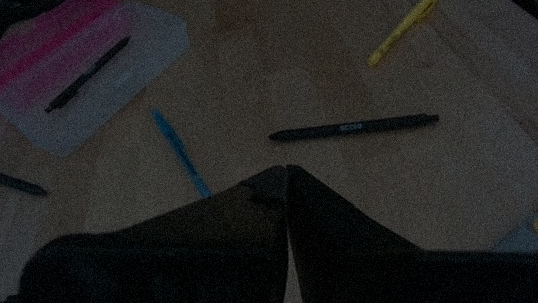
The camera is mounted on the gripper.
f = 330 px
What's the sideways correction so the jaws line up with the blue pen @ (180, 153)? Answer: Left 73 mm.
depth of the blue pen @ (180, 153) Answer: 311 mm.
